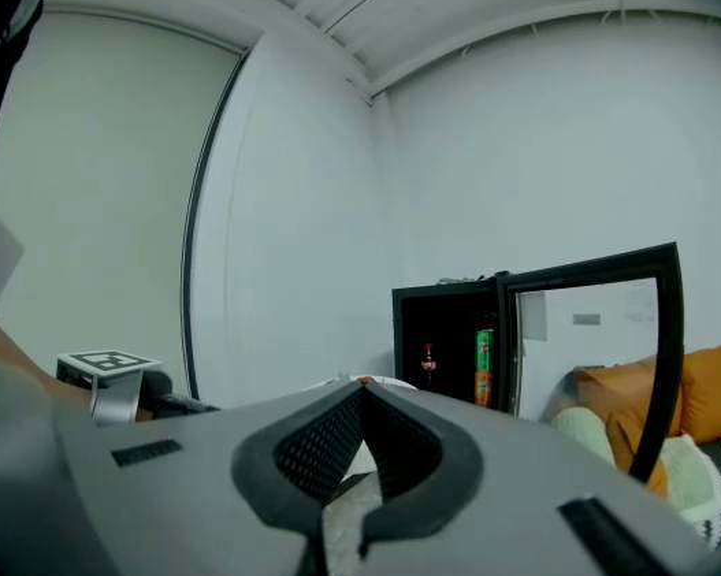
Seen from the camera, the open fridge at <454, 337> lies at a depth of 72 cm.
Given pixel <353, 318> and pixel <220, 318>, the farther one from the lens is pixel <353, 318>.
When pixel <192, 163> and pixel <417, 179> are compared by distance to the camera, the closer is pixel <192, 163>.
